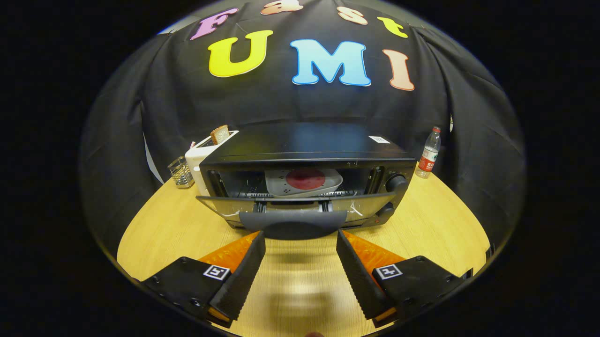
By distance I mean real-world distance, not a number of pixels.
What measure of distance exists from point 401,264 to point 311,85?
0.701 meters

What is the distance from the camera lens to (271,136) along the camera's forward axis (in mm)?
301

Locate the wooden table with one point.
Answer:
(445, 220)

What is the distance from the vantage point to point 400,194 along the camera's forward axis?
234 mm

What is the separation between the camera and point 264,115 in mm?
614

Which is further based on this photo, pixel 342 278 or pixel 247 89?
pixel 247 89

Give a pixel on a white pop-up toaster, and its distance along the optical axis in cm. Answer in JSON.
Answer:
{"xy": [199, 156], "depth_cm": 32.3}

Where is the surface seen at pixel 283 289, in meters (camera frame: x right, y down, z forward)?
(-0.036, 0.226, 0.190)

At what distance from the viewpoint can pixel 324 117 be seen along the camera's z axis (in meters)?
0.641

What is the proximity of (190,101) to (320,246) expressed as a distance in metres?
0.850

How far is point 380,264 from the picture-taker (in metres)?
0.076

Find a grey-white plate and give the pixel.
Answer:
(328, 186)

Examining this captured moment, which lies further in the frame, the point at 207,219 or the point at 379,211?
the point at 207,219

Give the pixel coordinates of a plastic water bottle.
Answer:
(429, 153)

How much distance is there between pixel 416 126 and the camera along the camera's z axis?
25.90 inches

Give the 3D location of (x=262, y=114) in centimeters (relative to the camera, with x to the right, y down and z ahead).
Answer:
(-18.3, -30.4, 61.1)

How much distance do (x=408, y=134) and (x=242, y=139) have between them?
2.728 ft

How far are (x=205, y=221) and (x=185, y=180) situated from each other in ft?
0.821

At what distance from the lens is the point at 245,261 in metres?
0.086

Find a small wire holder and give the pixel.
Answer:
[180,172]

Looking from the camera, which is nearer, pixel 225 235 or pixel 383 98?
pixel 225 235

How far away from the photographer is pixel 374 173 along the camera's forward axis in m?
0.223

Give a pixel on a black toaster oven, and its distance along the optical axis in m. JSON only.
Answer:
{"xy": [309, 154], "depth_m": 0.216}
